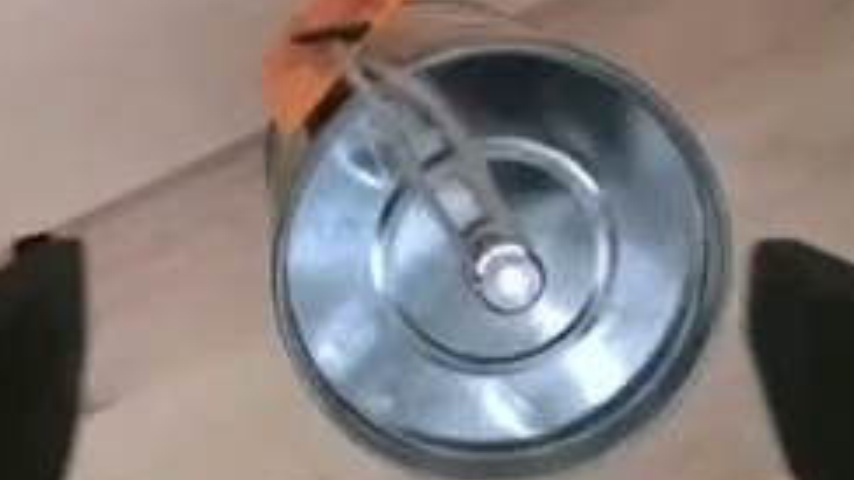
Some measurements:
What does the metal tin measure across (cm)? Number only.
7.5
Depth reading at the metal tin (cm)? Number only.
18.6
